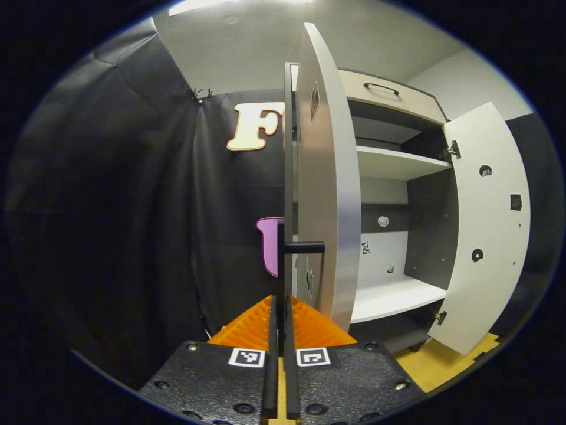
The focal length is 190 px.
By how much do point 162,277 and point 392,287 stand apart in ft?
2.626

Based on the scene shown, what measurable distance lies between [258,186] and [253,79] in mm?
698

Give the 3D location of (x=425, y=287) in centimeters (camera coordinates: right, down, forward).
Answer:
(49.3, 28.8, 46.0)

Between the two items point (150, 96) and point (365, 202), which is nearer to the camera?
point (150, 96)

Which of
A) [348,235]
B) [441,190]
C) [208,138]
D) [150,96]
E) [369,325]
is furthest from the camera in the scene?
[208,138]

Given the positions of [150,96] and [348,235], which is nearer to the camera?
[348,235]

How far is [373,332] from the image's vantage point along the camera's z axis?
50.6 centimetres

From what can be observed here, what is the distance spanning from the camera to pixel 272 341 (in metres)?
0.074

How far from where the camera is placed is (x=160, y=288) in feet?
1.581

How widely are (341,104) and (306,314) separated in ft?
0.542

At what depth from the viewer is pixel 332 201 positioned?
4.55 inches

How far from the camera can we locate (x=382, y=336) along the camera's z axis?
465 millimetres

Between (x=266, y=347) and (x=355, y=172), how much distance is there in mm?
121

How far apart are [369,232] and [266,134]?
0.617 meters

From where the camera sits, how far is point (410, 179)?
1.972ft

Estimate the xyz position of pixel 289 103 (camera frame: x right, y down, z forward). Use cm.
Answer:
(1.5, -26.6, 34.1)

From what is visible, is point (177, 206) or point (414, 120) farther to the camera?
point (177, 206)

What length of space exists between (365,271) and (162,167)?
850 millimetres

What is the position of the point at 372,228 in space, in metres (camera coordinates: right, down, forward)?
(0.336, 0.065, 0.646)

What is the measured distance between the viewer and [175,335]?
490mm

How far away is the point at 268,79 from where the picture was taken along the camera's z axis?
774 mm

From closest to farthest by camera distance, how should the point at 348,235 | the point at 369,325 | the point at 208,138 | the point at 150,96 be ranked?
the point at 348,235 → the point at 150,96 → the point at 369,325 → the point at 208,138

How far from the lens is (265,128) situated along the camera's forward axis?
0.737 m
